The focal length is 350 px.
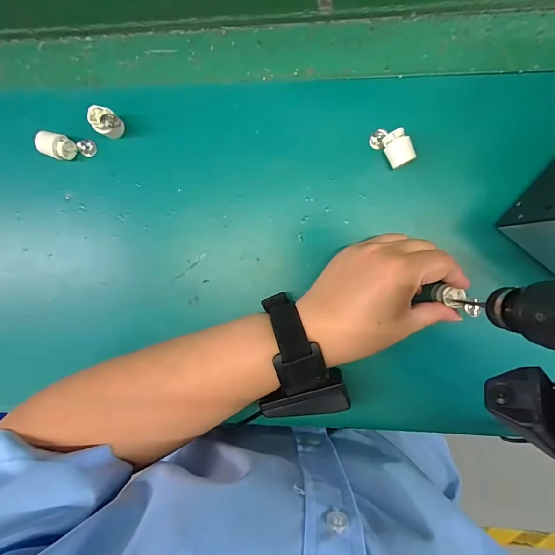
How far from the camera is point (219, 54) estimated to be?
31.1 centimetres

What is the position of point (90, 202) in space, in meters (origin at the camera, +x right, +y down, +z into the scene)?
(-0.175, -0.071, 0.328)

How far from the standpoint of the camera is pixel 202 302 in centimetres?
31.9

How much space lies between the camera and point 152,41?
1.040 ft

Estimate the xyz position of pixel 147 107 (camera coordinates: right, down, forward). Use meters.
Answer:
(-0.119, -0.155, 0.320)

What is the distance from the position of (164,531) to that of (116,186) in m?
0.28

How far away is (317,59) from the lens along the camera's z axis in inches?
11.75

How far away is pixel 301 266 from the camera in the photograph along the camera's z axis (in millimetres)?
311

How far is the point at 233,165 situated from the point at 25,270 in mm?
220

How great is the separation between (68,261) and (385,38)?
1.132 ft

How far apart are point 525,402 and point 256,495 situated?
0.15 metres

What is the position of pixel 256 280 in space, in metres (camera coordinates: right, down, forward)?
(-0.019, 0.002, 0.312)

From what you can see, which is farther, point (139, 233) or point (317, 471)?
point (139, 233)

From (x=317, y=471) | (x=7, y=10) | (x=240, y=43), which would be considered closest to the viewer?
(x=317, y=471)

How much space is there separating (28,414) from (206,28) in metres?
0.34

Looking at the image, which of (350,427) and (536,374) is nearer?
(536,374)

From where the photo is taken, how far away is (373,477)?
0.23m

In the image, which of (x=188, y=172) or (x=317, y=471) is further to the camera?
(x=188, y=172)

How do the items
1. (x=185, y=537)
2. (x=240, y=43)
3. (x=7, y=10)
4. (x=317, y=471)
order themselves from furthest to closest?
1. (x=7, y=10)
2. (x=240, y=43)
3. (x=317, y=471)
4. (x=185, y=537)

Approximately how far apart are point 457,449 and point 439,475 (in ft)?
0.28

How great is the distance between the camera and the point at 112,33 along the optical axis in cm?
32.1

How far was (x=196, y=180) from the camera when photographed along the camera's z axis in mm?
315

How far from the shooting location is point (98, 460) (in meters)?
0.23
